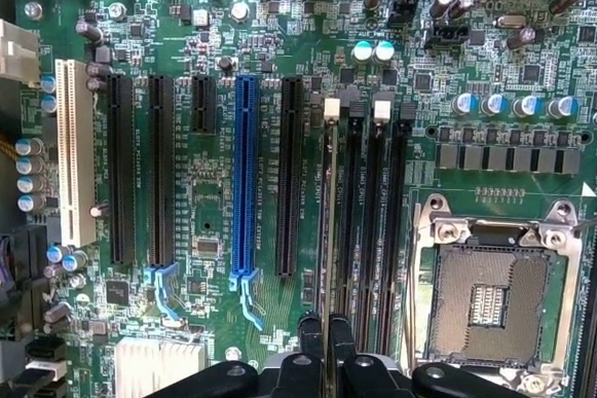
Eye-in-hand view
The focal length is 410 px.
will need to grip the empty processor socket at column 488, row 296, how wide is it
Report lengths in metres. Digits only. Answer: 0.05
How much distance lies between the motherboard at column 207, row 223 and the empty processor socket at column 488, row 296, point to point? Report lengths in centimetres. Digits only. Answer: 14
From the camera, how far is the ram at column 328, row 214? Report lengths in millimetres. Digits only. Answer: 189
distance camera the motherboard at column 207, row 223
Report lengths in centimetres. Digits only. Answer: 20
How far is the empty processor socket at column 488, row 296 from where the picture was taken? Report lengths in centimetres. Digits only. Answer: 19
